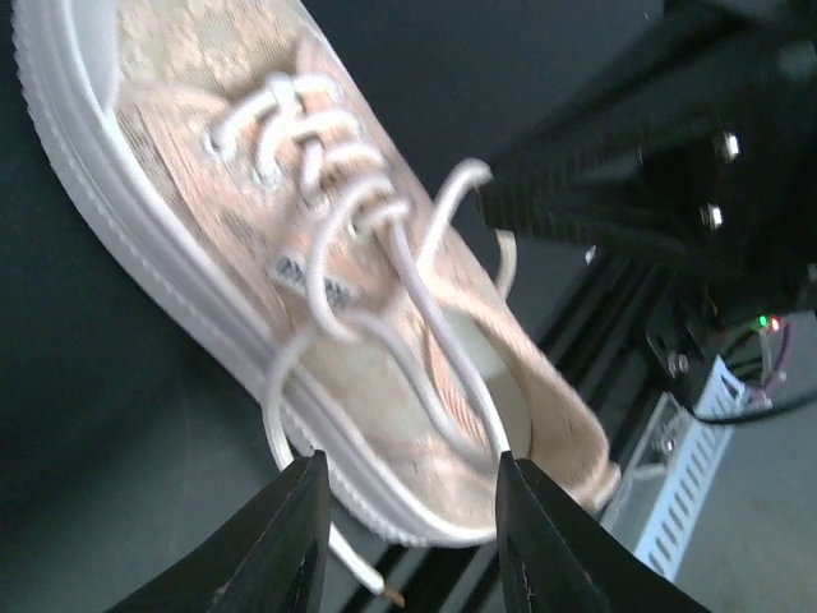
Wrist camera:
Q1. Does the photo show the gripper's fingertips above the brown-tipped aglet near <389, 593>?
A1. yes

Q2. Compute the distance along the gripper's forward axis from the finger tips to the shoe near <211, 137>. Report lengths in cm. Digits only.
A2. 7.6

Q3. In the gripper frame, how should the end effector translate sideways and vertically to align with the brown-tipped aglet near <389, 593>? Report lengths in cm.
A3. 0.9 left; 11.3 down

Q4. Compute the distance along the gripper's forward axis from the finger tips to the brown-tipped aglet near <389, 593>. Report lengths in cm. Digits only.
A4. 5.5

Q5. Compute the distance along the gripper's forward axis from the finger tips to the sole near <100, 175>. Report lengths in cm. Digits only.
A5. 6.7

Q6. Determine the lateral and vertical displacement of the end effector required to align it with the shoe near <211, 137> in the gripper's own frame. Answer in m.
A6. 0.058 left; 0.054 up

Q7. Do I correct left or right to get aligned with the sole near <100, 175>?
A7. left

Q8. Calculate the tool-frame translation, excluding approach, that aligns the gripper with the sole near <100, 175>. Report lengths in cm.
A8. 8.8 left; 4.5 up

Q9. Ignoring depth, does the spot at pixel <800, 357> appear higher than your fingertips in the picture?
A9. yes

